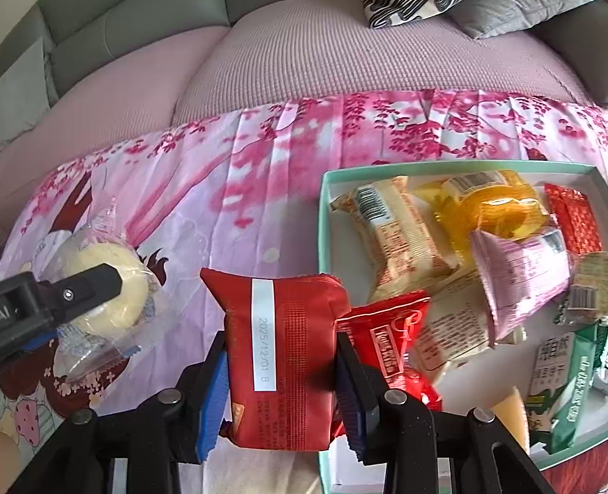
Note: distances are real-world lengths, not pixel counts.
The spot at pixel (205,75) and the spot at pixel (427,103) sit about 14.7 inches from each other.
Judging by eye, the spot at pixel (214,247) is 10.1 inches from the camera.
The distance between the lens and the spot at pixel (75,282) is 4.0 inches.
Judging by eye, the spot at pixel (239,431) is 3.8 inches from the camera.
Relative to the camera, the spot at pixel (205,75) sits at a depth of 17.9 inches.
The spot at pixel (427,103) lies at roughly 11.9 inches from the camera.
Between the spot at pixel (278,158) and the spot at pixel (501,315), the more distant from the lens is the spot at pixel (278,158).
